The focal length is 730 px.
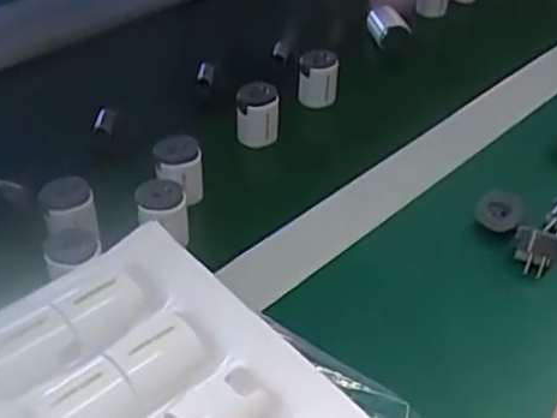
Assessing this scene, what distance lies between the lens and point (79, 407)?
298 mm

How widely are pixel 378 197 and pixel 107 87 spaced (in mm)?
678

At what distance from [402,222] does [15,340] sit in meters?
0.26

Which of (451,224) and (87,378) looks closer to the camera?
(87,378)

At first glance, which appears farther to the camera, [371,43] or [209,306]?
[371,43]

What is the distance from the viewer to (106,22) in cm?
106.7

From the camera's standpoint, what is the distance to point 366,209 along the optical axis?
538 millimetres

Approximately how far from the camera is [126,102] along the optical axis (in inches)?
44.51

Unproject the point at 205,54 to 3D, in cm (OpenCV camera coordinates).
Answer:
(-10.6, -22.6, 107.8)

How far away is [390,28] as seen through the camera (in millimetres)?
666

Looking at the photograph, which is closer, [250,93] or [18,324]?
[18,324]

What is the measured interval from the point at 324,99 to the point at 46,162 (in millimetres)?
731

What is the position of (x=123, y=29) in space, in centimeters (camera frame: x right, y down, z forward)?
(-22.7, -26.3, 108.4)

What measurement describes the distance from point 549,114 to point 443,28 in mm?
217

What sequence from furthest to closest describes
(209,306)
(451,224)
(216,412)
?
(451,224) → (209,306) → (216,412)

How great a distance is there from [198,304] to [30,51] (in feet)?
2.96

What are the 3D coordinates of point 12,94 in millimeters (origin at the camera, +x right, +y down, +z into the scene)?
(-413, -178, 1159)

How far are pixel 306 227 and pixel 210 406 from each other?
0.22 meters

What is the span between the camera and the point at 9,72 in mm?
1151

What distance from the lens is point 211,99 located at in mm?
601

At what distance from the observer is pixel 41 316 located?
331 millimetres

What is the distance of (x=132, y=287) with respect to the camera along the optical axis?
1.151ft

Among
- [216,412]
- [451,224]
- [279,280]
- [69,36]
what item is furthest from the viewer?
[69,36]
